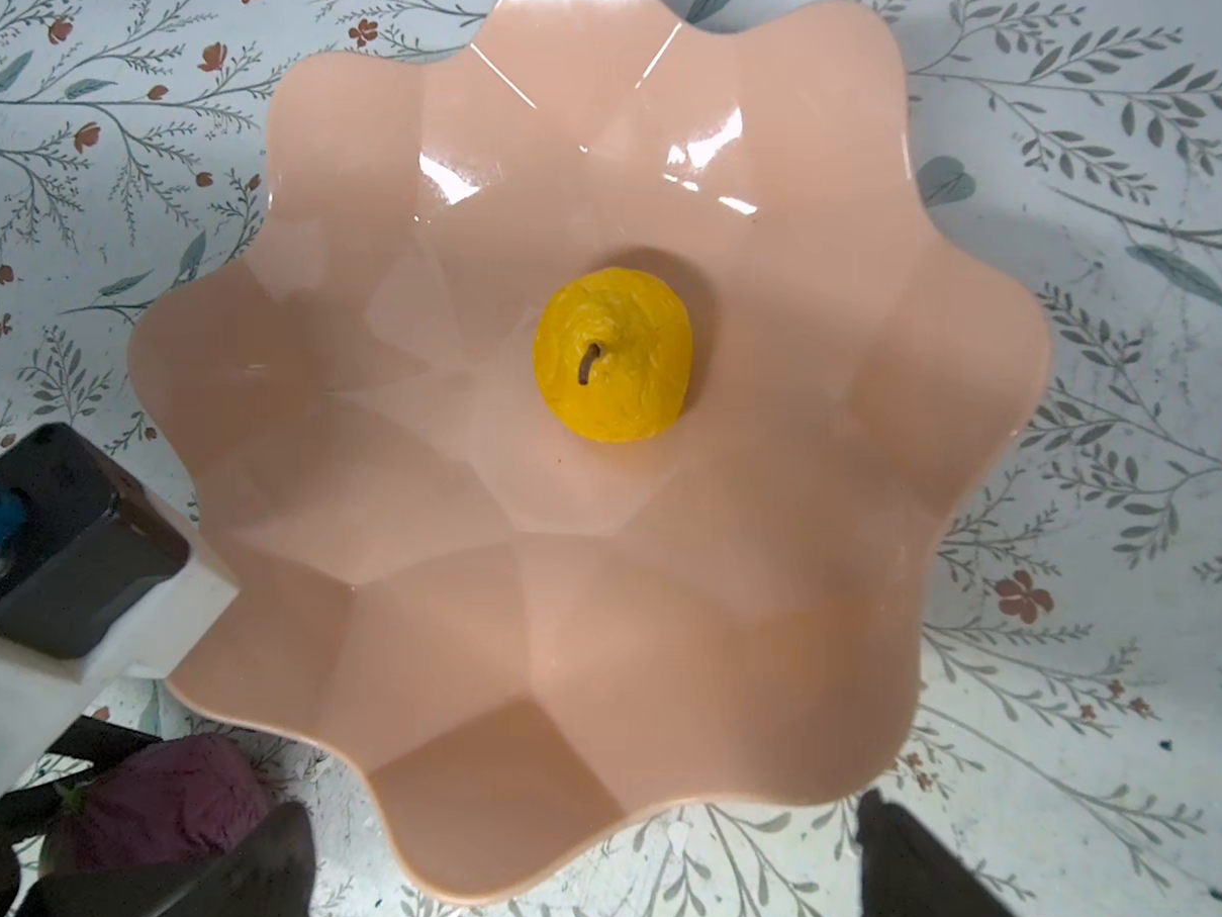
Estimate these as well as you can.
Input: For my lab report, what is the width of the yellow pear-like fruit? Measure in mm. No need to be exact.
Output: 50mm
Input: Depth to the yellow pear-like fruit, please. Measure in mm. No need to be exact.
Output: 201mm
